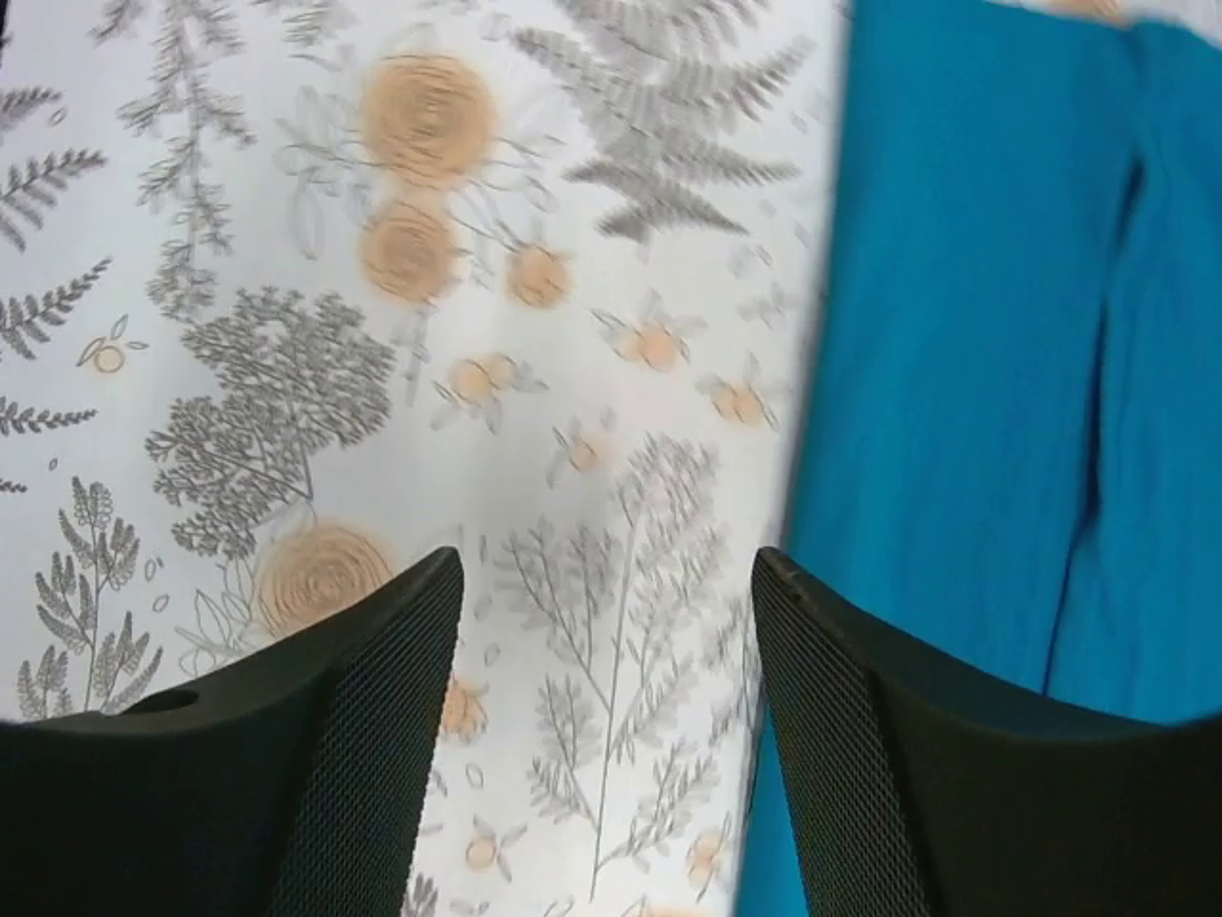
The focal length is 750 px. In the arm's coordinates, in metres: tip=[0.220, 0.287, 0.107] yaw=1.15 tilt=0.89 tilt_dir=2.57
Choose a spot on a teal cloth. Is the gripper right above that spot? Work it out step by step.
Teal cloth: at (1007, 491)
Where the gripper would land: (553, 528)
Gap right in the picture ≈ 0.162 m
Gap up in the picture ≈ 0.011 m
Picture right, in the arm's axes = (cos(yaw), sin(yaw)) = (cos(1.15), sin(1.15)) = (0.408, 0.913)
Picture up, in the arm's axes = (-sin(yaw), cos(yaw)) = (-0.913, 0.408)
Move = gap right × picture right + gap up × picture up = 0.162 × (0.408, 0.913) + 0.011 × (-0.913, 0.408) = (0.056, 0.152) m
Goal = tip + move = (0.220, 0.287) + (0.056, 0.152) = (0.276, 0.439) m
Length of the move = √(0.056² + 0.152²) = 0.162 m
Lined up (within 0.02 m)? 0.162 ≥ 0.02, so no
